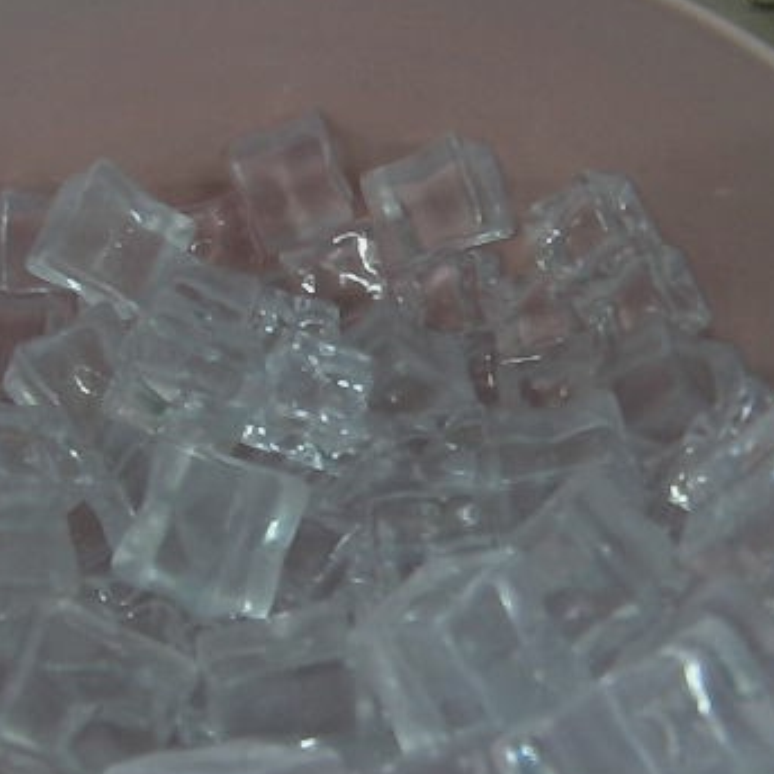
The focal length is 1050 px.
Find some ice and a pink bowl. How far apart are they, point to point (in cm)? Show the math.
Ice: at (109, 239), depth ~ 20.6 cm
Pink bowl: at (138, 46), depth ~ 21.7 cm
Offset in the image plane ~ 4.2 cm
Depth offset = 21.7 - 20.6 = 1.1 cm
Distance = sqrt(offset in the image plane**2 + depth offset**2) = sqrt(4.2**2 + 1.1**2) = 4.3 cm
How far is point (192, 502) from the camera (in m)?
0.166
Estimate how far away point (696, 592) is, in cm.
12.6
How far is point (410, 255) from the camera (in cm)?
22.2
